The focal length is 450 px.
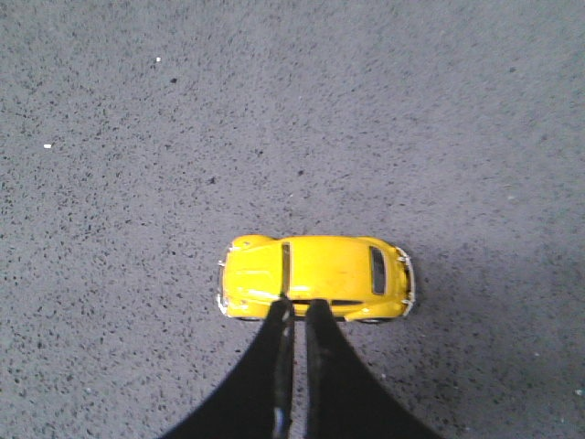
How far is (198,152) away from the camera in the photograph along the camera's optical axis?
0.31m

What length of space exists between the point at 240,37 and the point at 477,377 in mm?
288

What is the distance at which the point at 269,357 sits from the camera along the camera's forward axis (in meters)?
0.08

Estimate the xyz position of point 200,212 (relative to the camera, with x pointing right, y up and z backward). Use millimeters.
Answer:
(-62, -2, -291)

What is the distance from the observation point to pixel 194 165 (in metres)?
0.30

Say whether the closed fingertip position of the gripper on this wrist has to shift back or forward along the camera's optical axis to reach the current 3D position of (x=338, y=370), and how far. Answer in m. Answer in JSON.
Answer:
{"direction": "back", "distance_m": 0.038}

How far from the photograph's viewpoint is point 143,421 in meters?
0.24

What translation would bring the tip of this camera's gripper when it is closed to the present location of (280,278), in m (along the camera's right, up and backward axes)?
(-0.009, -0.005, -0.124)

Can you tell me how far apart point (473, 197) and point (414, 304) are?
8.3cm

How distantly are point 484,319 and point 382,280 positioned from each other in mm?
71

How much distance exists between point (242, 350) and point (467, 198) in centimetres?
17.1

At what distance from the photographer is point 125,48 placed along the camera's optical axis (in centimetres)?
34.8

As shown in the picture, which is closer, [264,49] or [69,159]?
[69,159]

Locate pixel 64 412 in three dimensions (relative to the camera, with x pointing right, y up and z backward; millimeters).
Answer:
(-125, -110, -244)

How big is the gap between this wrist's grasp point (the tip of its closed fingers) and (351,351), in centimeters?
3.2

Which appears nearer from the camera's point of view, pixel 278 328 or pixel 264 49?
pixel 278 328

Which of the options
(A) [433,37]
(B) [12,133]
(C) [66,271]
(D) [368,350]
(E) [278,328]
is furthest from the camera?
(A) [433,37]

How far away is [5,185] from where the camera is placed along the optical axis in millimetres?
300

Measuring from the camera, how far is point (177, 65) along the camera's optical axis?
13.42 inches

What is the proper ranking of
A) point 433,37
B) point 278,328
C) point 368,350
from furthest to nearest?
point 433,37 > point 368,350 > point 278,328

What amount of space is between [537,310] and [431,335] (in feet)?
0.21

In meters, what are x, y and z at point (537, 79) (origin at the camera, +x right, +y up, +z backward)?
(0.177, 0.096, -0.331)

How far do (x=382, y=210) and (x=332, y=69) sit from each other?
12.0cm

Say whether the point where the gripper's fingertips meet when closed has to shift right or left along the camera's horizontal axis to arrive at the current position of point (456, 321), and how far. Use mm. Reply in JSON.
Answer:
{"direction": "right", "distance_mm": 93}

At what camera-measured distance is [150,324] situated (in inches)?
10.34

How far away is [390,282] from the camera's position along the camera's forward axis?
24.5cm

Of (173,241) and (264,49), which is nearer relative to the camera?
(173,241)
